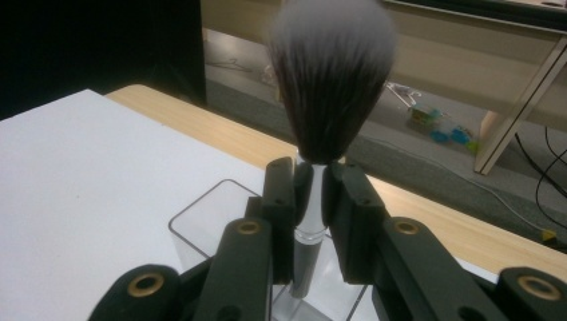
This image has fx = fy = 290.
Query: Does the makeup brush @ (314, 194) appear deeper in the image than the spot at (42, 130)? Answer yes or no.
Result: no
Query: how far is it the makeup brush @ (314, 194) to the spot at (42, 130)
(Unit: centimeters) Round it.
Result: It's about 50 centimeters.
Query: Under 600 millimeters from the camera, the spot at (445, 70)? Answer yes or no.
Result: no
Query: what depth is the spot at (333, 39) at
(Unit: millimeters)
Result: The camera is 71 millimeters from the spot at (333, 39).
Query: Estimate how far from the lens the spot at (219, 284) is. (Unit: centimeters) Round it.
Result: The depth is 5 centimeters.
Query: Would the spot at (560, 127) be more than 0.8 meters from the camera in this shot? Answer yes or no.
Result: yes
